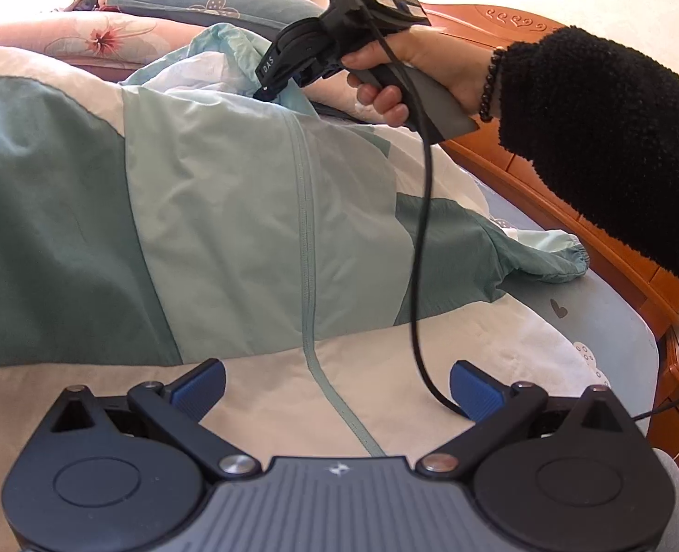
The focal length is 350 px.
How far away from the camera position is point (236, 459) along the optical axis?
62 millimetres

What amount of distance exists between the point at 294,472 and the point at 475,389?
8.4 cm

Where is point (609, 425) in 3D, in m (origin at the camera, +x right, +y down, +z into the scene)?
(0.072, 0.040, 0.065)

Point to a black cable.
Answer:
[423,228]

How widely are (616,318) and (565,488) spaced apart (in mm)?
684

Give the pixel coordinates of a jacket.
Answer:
(231, 228)

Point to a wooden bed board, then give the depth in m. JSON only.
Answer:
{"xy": [573, 219], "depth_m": 0.744}

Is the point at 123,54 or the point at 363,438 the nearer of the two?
the point at 363,438

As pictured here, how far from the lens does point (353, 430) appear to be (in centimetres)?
17.1

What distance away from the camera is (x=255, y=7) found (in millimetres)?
687

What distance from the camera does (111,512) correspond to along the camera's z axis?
38 mm

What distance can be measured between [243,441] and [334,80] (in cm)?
93.5

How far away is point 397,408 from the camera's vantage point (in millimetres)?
193

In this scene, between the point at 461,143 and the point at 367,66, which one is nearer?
the point at 367,66

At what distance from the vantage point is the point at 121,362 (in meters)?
0.147

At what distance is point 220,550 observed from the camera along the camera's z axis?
37 mm

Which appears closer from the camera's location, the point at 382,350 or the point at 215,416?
the point at 215,416

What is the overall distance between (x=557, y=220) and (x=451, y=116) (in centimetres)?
76.2

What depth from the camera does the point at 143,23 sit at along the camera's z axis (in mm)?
519

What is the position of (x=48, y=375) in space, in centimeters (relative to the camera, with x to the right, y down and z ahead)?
(-14.1, 4.7, 11.7)
